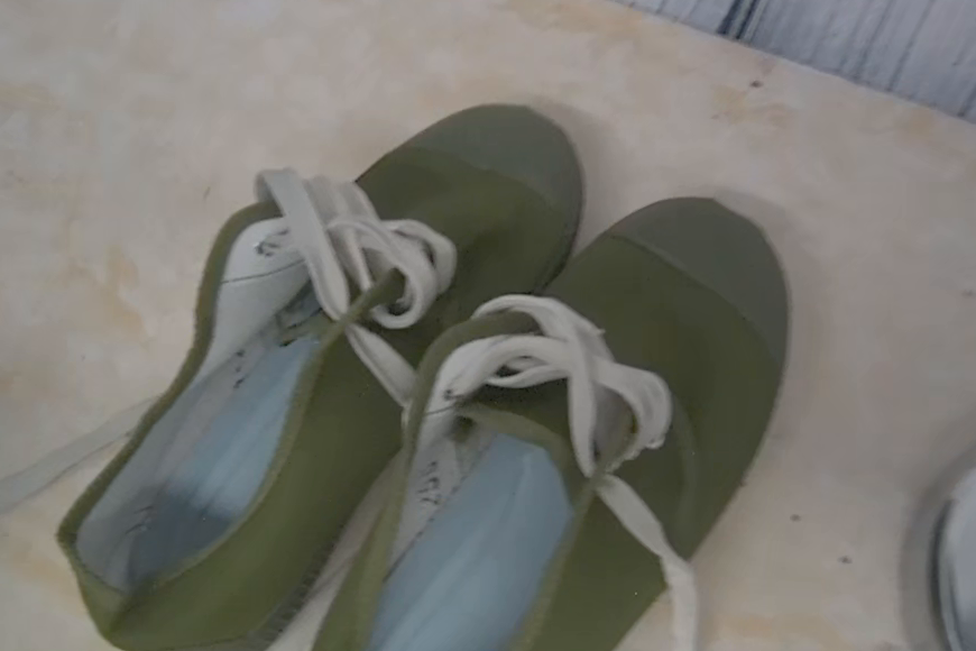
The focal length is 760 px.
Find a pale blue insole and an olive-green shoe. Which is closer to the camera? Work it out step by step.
Pale blue insole: pixel (465, 581), depth ≈ 28.5 cm
Olive-green shoe: pixel (344, 268), depth ≈ 25.6 cm
Compare the depths: 25.6 < 28.5
Closer: olive-green shoe
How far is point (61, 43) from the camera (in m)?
0.419
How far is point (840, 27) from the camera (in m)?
0.363
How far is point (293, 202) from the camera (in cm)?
25.5
